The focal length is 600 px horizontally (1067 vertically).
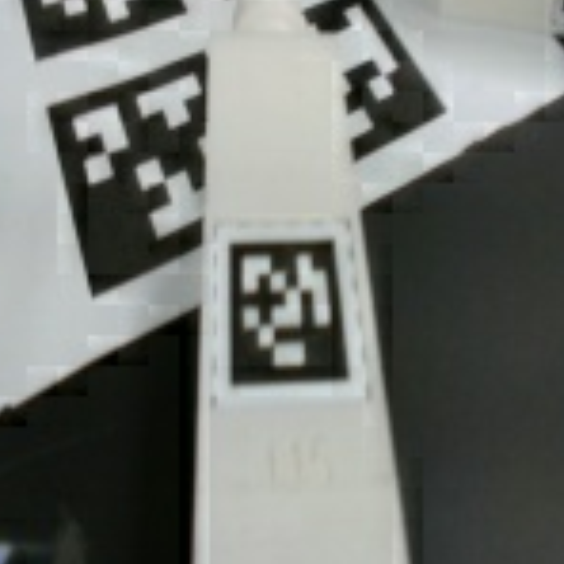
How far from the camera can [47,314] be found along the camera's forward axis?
0.142 metres

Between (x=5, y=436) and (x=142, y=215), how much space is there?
0.046m

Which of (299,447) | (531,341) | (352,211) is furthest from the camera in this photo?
(531,341)

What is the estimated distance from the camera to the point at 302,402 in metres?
0.095

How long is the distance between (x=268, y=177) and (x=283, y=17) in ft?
0.140

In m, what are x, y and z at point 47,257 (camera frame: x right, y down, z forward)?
(-0.057, -0.003, 0.150)

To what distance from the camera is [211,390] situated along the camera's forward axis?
3.74 inches

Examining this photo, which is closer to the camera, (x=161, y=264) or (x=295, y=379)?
(x=295, y=379)

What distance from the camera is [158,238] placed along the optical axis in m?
0.154

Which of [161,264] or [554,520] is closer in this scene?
[554,520]

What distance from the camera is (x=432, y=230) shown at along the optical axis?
159 millimetres

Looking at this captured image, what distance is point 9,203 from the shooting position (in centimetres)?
15.8

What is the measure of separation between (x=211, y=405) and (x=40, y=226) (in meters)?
0.081

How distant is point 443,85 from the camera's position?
18.8 cm

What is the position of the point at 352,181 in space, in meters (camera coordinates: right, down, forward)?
(0.014, -0.011, 0.119)

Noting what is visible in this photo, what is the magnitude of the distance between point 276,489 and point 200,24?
13.0 cm

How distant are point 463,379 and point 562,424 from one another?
2.2 centimetres

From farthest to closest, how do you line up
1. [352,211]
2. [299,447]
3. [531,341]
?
[531,341]
[352,211]
[299,447]

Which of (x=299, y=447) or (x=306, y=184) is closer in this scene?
(x=299, y=447)

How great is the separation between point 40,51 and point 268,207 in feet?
0.351

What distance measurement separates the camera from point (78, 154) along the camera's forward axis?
16.8cm

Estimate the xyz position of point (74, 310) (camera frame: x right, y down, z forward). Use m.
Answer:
(-0.048, 0.004, 0.143)

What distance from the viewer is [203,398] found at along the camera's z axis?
95 mm
